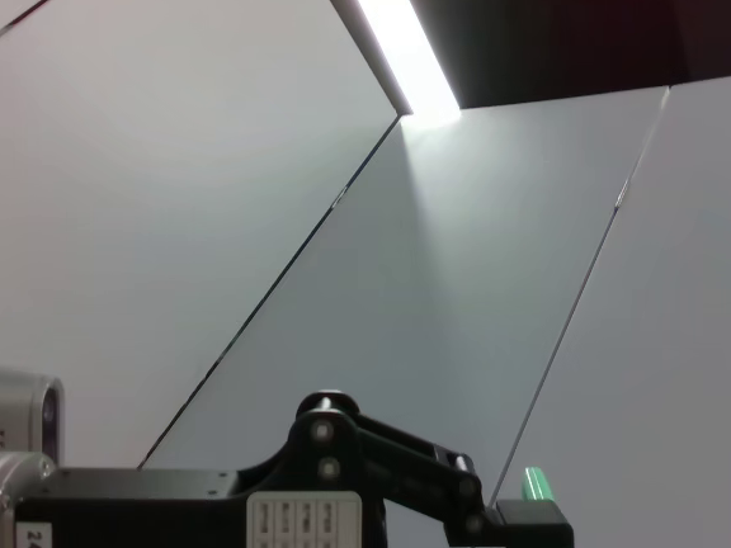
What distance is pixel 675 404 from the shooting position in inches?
23.78

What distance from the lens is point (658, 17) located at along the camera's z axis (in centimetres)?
216.9

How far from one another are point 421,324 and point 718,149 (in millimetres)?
364

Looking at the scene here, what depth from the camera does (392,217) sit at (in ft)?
3.24

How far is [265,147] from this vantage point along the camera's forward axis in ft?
3.29

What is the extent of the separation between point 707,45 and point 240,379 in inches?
74.55

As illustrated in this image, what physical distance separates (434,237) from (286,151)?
0.25 meters

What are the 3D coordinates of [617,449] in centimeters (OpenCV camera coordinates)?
(19.6, 13.7, 59.7)

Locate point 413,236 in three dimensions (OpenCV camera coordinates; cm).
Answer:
(5.8, -4.6, 93.5)

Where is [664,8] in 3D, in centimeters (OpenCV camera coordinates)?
(83.4, -74.2, 213.9)

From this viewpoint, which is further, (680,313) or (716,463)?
(680,313)

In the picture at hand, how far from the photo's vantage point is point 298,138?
41.12 inches

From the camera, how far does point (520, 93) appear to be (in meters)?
2.57

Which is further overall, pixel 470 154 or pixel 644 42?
pixel 644 42

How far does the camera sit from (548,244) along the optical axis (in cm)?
81.5

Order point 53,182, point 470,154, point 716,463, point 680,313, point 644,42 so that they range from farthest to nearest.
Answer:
1. point 644,42
2. point 470,154
3. point 53,182
4. point 680,313
5. point 716,463

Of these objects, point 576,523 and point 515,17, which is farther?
point 515,17

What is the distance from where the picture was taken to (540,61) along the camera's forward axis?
2.44 metres

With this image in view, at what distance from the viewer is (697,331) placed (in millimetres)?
646

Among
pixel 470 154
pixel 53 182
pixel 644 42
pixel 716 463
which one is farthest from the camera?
pixel 644 42

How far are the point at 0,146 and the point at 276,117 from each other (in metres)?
0.36

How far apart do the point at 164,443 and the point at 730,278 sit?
0.60 meters

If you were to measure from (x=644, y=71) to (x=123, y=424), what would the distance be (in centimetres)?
202.3
